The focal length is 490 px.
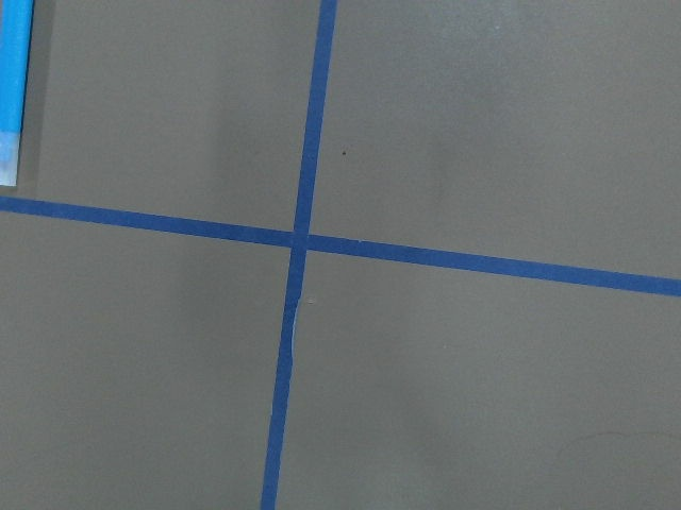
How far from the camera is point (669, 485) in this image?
299 millimetres

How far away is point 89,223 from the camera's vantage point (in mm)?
321

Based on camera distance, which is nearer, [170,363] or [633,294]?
[633,294]

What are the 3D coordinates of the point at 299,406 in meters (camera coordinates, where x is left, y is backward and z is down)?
(0.027, -0.317, 0.099)

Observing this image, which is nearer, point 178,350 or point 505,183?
point 505,183

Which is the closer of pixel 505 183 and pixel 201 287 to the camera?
pixel 505 183

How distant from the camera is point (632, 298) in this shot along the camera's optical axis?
293mm

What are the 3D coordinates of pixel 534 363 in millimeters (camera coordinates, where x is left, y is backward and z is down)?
(-119, -301, 68)

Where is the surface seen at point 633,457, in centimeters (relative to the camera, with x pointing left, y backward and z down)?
(-18.0, -30.0, 12.6)

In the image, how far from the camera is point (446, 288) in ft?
0.993

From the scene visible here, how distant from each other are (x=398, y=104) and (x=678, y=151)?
16.4 cm

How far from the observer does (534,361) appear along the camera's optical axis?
0.301 m

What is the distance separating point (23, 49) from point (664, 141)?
0.394 metres

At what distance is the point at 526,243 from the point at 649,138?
92 millimetres

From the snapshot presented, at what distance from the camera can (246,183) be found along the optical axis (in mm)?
309

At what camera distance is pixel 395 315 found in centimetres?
30.7

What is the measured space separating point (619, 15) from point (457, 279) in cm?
17.9

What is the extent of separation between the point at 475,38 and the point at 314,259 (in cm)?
16.3

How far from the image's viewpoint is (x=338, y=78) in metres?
0.298

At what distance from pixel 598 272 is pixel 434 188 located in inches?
4.32

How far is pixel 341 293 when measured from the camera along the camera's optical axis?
30.9cm
